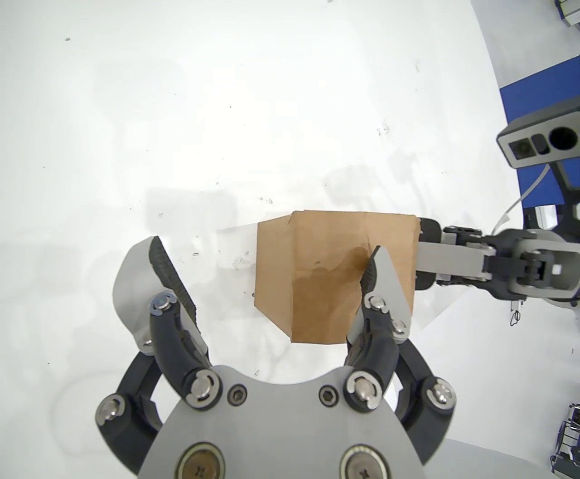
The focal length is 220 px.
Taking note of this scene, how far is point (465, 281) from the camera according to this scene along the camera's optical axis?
15.2cm

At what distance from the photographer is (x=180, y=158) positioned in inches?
6.99

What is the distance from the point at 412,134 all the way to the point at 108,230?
37.4 cm

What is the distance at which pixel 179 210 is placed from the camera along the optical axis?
17.7cm

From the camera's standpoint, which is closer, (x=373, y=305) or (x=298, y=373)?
(x=373, y=305)

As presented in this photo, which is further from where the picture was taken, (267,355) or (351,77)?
(351,77)

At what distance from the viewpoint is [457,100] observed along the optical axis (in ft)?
1.138

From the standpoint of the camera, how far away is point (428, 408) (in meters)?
0.066

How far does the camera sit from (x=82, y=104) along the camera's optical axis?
0.149 m

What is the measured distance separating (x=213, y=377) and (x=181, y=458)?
19mm

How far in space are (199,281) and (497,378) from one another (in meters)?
0.699

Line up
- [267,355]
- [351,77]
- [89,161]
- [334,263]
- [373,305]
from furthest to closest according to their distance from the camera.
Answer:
[351,77]
[267,355]
[89,161]
[334,263]
[373,305]

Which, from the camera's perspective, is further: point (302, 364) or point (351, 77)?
point (351, 77)

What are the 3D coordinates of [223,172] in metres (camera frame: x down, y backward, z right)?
(-0.064, -0.192, -0.053)

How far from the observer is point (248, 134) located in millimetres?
202

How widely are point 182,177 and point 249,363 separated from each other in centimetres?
17.6

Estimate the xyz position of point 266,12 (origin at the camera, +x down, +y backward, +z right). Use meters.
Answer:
(-0.241, -0.209, -0.017)

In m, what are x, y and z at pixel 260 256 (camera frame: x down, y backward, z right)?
(0.010, -0.192, -0.019)

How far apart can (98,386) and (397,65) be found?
480 mm

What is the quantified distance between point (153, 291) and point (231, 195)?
0.436 ft

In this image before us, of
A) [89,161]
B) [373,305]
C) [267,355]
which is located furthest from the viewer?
[267,355]

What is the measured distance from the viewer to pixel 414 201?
0.298 meters

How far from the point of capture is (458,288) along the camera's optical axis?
348 millimetres
